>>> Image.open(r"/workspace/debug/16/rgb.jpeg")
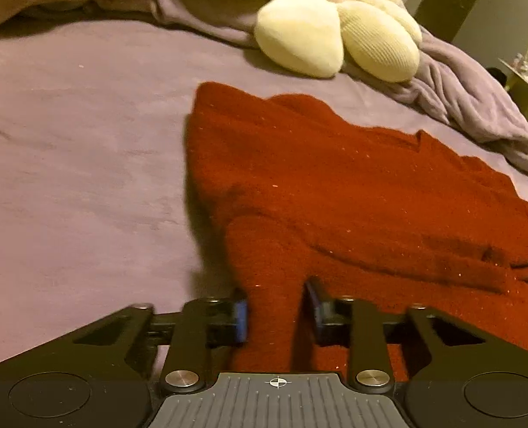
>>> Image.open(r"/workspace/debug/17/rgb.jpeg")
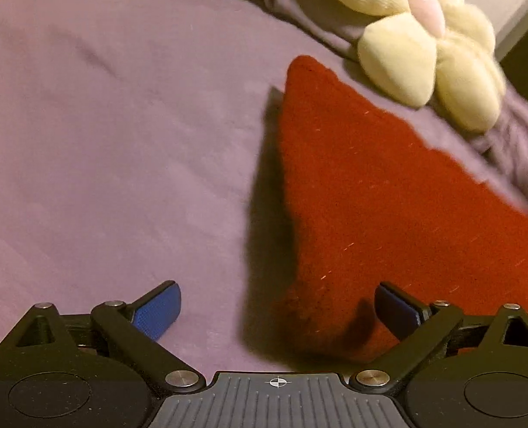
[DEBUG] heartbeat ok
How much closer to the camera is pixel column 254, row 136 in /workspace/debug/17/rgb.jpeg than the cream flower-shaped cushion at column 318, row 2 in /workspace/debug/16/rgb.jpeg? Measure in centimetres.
21.6 cm

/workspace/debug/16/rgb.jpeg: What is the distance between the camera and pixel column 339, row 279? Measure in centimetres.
roughly 16.9 cm

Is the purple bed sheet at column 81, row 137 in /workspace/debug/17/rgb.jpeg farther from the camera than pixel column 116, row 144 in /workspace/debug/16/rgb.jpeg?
no

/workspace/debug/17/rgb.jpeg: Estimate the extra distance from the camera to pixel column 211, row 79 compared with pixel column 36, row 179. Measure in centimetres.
roughly 13.0 cm

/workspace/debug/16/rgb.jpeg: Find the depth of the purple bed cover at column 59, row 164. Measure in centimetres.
roughly 20.7 cm

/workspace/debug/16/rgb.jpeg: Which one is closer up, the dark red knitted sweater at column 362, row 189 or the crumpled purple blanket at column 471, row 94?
the dark red knitted sweater

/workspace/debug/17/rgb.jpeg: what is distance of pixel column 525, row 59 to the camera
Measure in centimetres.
roughly 233.5 cm

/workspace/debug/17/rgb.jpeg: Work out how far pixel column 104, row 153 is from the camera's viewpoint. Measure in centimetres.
roughly 18.6 cm

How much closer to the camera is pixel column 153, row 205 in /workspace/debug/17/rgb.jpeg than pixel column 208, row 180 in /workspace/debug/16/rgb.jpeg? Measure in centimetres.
3.5 cm

